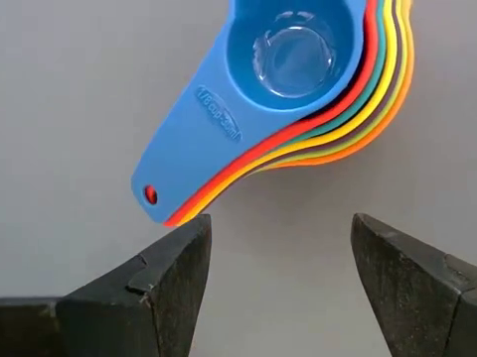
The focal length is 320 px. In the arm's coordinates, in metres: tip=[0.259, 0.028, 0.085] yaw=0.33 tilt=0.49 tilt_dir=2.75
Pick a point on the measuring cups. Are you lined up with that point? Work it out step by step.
Measuring cups: at (290, 70)
Going straight down, the gripper lands at: (333, 203)
Offset right in the picture ≈ -0.011 m
Offset up in the picture ≈ 0.065 m
Picture right, in the arm's axes = (cos(yaw), sin(yaw)) = (cos(0.33), sin(0.33)) = (0.946, 0.324)
Picture up, in the arm's axes = (-sin(yaw), cos(yaw)) = (-0.324, 0.946)
Move = offset right * picture right + offset up * picture up = -0.011 * (0.946, 0.324) + 0.065 * (-0.324, 0.946) = (-0.031, 0.058) m
New position = tip + move = (0.259, 0.028) + (-0.031, 0.058) = (0.228, 0.086) m
Distance to move = sqrt((-0.031)^2 + 0.058^2) = 0.066 m
Lined up (within 0.02 m)? 0.066 >= 0.02, so no
